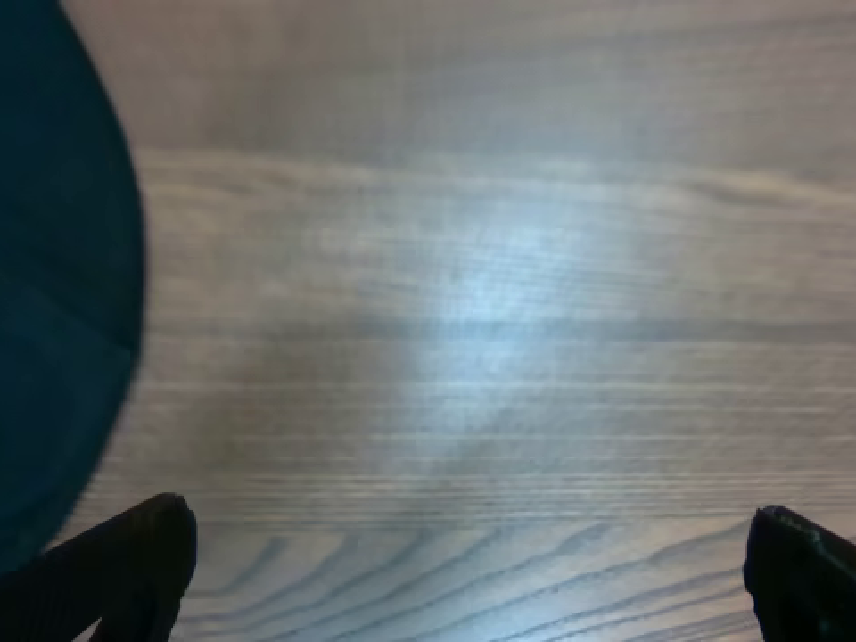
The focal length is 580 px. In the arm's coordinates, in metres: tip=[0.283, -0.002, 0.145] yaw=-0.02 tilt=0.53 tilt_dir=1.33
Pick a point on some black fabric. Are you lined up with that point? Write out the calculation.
Black fabric: pixel (22, 229)
Going straight down, the gripper lands at: (424, 420)
Offset right in the picture: about -0.162 m
Offset up in the picture: about 0.077 m
Picture right, in the arm's axes = (cos(yaw), sin(yaw)) = (cos(-0.02), sin(-0.02)) = (1.000, -0.020)
Picture up, in the arm's axes = (-sin(yaw), cos(yaw)) = (0.020, 1.000)
Move = offset right * picture right + offset up * picture up = -0.162 * (1.000, -0.020) + 0.077 * (0.020, 1.000) = (-0.160, 0.080) m
Goal = tip + move = (0.283, -0.002) + (-0.160, 0.080) = (0.123, 0.078) m
Distance to move = sqrt((-0.160)^2 + 0.080^2) = 0.179 m
Lined up (within 0.02 m)? 0.179 >= 0.02, so no
